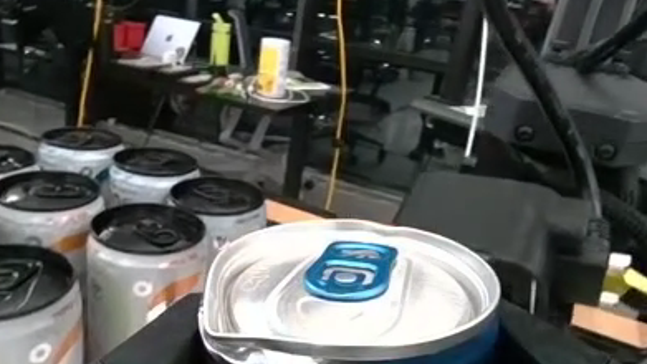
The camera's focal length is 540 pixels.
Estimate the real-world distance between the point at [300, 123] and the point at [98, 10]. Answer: Around 0.99 meters
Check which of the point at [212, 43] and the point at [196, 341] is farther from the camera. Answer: The point at [212, 43]
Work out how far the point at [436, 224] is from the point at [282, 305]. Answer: Around 0.09 meters
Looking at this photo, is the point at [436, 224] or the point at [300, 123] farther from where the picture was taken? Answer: The point at [300, 123]
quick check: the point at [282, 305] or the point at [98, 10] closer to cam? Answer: The point at [282, 305]
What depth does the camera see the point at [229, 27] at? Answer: Around 2.46 meters
